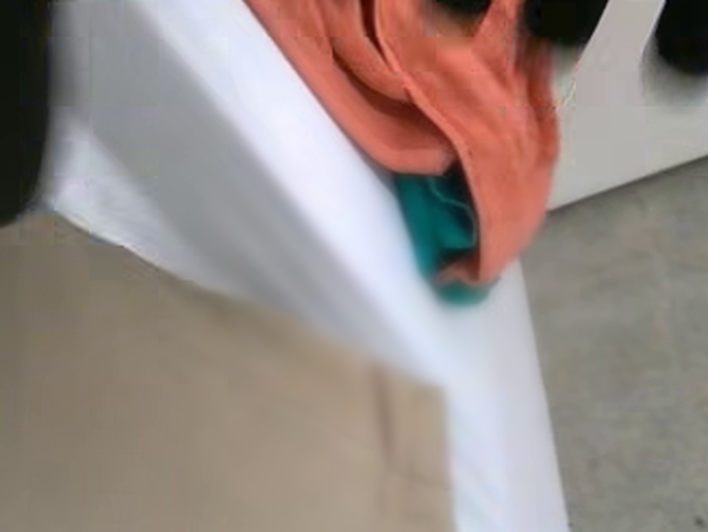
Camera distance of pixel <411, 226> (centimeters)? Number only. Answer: 52.6
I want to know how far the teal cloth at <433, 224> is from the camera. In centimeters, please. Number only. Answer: 52.0
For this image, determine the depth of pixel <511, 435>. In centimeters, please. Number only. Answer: 61.1
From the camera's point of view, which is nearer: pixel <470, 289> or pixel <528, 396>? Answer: pixel <470, 289>
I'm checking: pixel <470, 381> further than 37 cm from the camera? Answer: yes
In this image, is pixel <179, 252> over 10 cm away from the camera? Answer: yes
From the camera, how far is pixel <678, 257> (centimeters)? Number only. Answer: 81.4
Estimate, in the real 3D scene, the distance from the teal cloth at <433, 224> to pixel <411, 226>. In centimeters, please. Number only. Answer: 1.4
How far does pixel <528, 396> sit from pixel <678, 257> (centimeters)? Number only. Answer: 22.6
